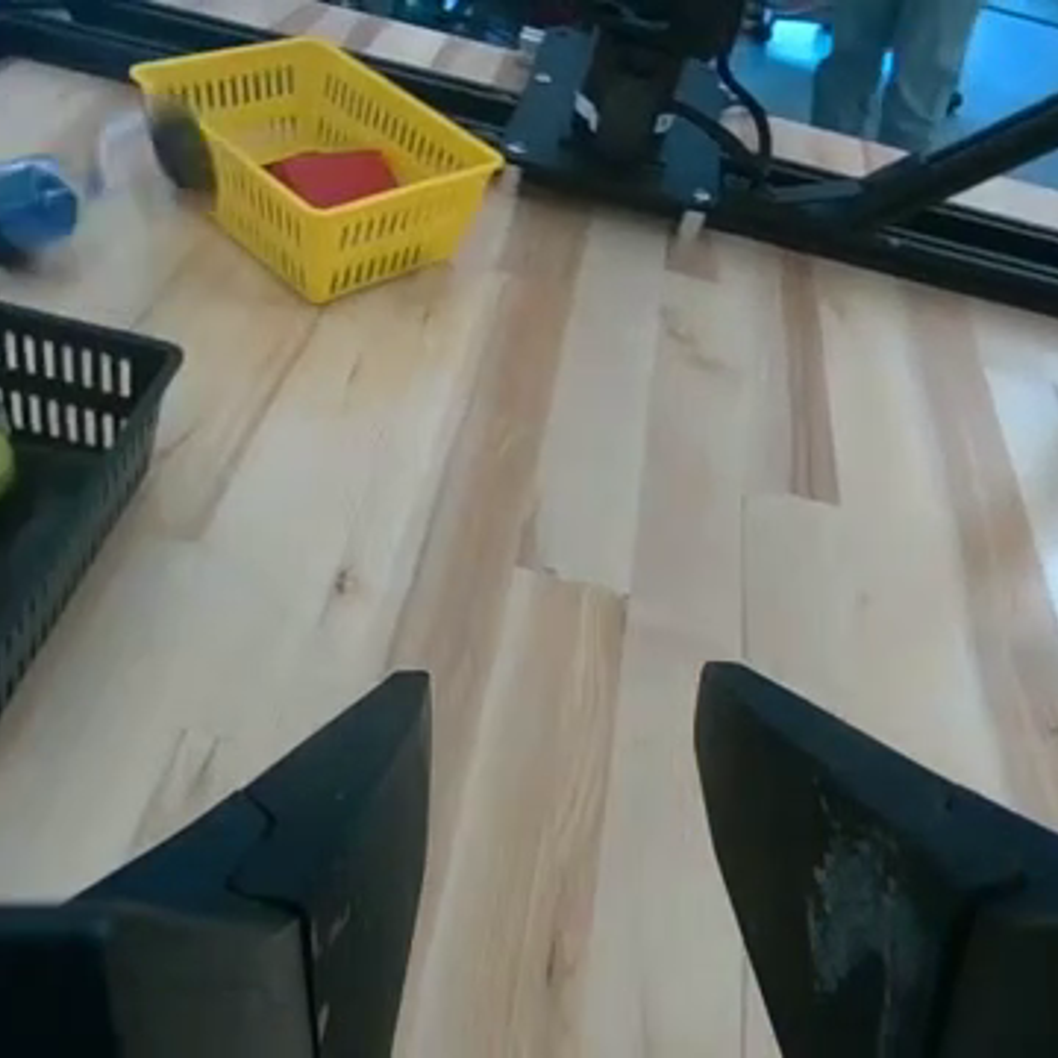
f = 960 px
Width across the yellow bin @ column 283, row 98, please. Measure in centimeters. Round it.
Around 17 centimeters, I'd say.
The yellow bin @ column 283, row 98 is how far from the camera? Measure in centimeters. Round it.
52 centimeters.
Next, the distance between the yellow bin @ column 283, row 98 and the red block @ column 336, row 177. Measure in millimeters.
Close to 82 millimeters.
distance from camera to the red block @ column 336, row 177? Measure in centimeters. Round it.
The depth is 47 centimeters.
